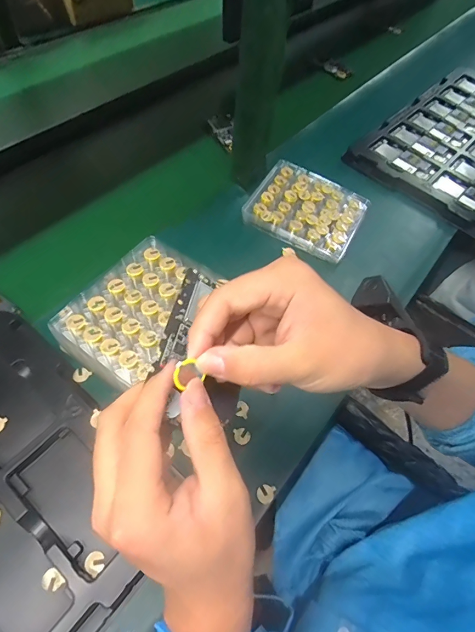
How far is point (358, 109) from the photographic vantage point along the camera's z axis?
30.29 inches

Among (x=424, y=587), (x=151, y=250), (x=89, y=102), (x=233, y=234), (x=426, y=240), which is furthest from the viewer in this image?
(x=89, y=102)

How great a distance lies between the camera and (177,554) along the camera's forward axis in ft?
0.616

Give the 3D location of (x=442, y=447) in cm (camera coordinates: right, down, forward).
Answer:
(19.2, 12.3, 34.5)

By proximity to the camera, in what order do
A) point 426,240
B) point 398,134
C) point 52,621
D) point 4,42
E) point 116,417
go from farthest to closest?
point 4,42 → point 398,134 → point 426,240 → point 52,621 → point 116,417

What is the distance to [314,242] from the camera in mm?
558

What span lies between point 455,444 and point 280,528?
0.908 feet

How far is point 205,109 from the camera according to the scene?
37.95 inches

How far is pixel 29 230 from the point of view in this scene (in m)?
1.116

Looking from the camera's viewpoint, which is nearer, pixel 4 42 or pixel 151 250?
pixel 151 250

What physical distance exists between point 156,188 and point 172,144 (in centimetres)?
43.5

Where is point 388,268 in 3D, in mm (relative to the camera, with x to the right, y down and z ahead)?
(230, -73, 560)

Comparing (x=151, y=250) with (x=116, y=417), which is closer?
(x=116, y=417)

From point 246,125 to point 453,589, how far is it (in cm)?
57.0

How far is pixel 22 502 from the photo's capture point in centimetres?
35.5

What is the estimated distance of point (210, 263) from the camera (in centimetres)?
71.5

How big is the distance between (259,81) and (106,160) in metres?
0.760

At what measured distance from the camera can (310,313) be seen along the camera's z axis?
0.753 feet

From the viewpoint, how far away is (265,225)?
0.574m

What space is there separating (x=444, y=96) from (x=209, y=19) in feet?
1.811

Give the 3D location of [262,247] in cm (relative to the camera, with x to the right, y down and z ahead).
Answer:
(4.4, -12.3, 65.4)

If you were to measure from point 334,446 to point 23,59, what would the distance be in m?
1.089

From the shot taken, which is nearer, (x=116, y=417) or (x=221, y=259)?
(x=116, y=417)
